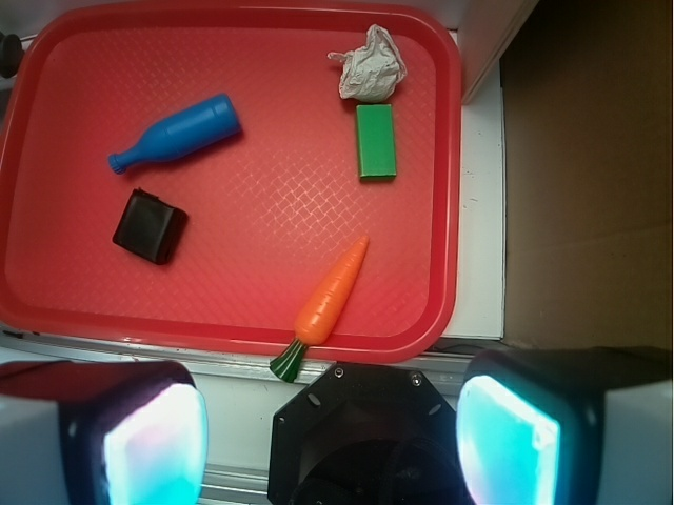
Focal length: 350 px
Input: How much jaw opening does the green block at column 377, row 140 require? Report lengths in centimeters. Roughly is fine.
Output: I'd estimate 3 cm.
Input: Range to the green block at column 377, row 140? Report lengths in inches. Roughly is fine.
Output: Maybe 11 in.
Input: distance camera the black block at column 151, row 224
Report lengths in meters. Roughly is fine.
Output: About 0.28 m from the camera.
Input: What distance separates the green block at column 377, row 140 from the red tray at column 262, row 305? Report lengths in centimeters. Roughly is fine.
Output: Best guess: 17 cm.
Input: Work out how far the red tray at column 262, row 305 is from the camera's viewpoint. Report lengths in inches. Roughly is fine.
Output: Roughly 12 in from the viewpoint.
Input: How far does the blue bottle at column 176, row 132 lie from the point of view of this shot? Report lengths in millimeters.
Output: About 279 mm from the camera.
